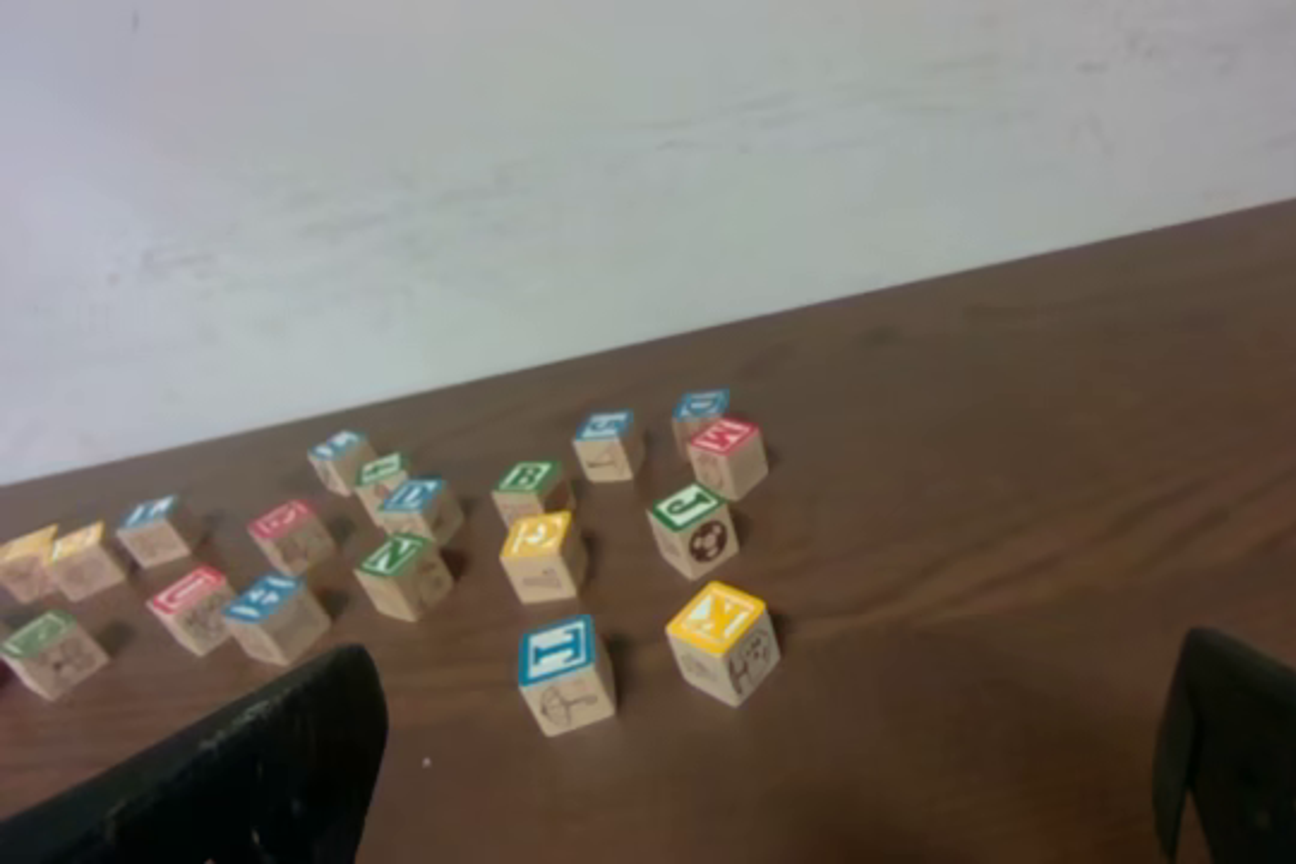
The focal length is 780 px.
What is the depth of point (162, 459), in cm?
62.6
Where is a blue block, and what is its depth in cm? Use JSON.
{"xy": [565, 668], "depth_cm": 29.4}
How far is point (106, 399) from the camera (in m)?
0.618
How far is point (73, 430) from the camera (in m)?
0.629
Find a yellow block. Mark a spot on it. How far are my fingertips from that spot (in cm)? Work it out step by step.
Where the fingertips would meet: at (759, 714), depth ≈ 9.5 cm
Yellow block: at (723, 642), depth ≈ 29.0 cm
Forward = object depth − fingertip depth = 29.0 − 9.5 = 19.5 cm
Right of the fingertips ≈ -1.4 cm
Down from the fingertips ≈ 4.5 cm
Distance = √(forward² + right² + down²) = √(19.5² + (-1.4)² + 4.5²) = 20.1 cm
